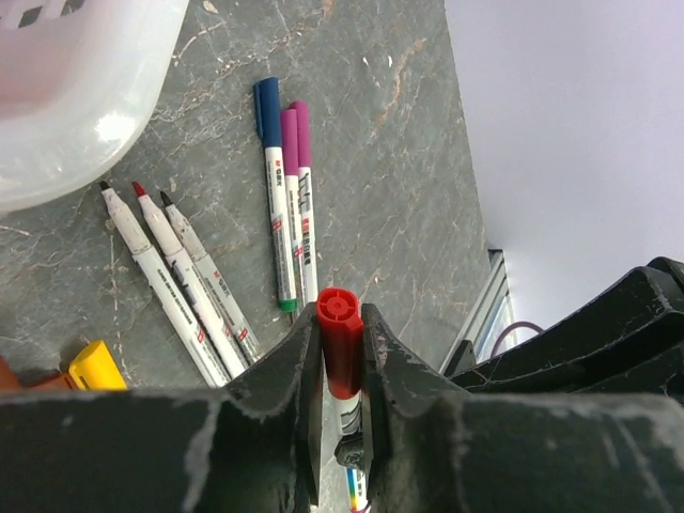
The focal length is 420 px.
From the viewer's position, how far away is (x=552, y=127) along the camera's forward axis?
54.6 cm

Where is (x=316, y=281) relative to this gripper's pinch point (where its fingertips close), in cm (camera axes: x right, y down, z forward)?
(-1.8, -0.2, 12.6)

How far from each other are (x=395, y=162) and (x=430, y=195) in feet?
0.263

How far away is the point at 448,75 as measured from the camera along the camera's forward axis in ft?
1.684

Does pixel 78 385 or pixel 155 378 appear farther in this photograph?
pixel 155 378

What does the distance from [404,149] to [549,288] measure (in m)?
0.401

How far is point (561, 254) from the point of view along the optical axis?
0.627m

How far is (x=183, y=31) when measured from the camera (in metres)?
0.208

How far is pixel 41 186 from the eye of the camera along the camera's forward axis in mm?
67

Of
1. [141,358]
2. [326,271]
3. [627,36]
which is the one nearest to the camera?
[141,358]

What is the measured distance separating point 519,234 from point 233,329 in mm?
538

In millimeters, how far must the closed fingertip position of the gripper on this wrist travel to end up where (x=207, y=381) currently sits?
99

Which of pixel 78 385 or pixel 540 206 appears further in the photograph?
pixel 540 206

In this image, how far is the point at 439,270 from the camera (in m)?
0.473

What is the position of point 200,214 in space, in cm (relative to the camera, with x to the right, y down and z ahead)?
(-7.6, -2.1, 21.4)

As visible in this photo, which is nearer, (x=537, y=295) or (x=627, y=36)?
(x=627, y=36)

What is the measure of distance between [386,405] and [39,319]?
0.152m

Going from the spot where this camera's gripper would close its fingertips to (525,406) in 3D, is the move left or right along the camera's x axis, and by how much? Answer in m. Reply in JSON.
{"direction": "right", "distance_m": 0.017}

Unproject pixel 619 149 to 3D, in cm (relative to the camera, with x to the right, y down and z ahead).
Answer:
(34.1, -13.5, 52.0)

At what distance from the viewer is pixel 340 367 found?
0.408 feet

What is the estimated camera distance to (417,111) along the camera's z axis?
1.426 feet

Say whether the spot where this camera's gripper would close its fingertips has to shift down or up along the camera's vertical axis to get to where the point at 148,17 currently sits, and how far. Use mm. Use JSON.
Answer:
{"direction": "up", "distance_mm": 67}

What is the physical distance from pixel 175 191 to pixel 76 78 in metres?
0.133

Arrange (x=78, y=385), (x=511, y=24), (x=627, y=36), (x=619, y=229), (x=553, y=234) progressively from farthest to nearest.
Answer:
(x=553, y=234) > (x=619, y=229) > (x=511, y=24) > (x=627, y=36) > (x=78, y=385)

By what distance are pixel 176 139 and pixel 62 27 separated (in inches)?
4.89

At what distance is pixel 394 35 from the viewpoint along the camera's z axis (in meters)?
0.398

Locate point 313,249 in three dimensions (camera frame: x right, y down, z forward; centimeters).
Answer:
(-2.3, -0.4, 27.4)
